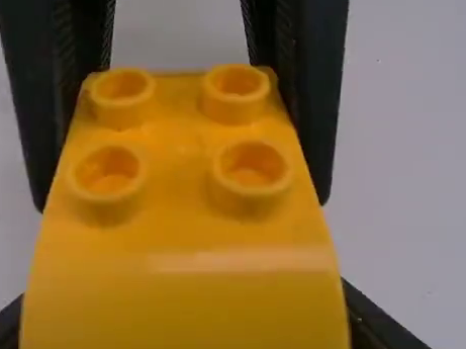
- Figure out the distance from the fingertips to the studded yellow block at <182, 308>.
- 5.2 cm
